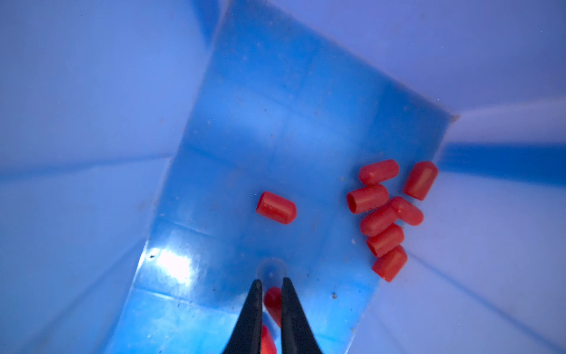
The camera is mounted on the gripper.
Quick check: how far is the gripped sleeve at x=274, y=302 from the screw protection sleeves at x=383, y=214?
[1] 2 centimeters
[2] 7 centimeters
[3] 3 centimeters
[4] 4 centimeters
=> [2]
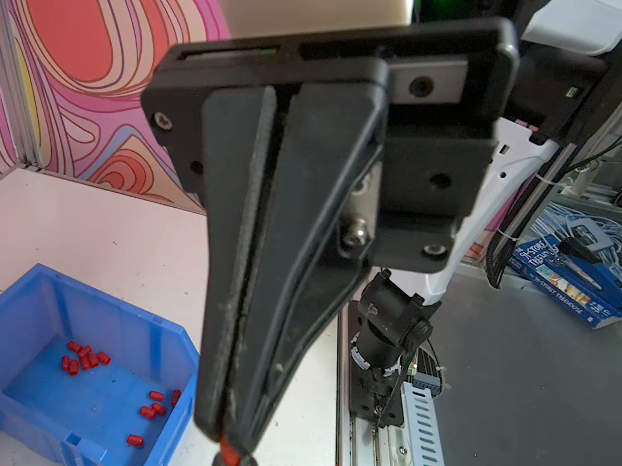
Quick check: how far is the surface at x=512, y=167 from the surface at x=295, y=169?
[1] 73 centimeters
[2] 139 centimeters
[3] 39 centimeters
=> [3]
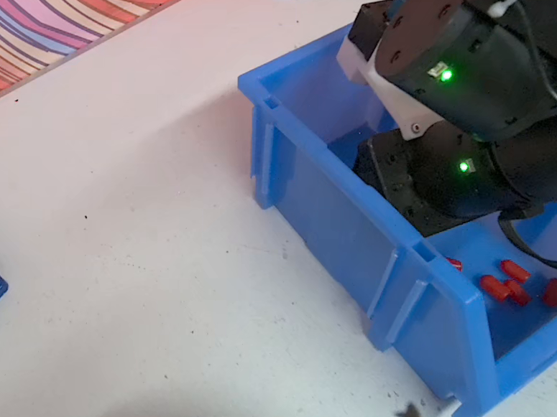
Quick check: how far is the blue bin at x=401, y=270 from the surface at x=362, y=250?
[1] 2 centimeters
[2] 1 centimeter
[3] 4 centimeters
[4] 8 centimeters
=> [3]
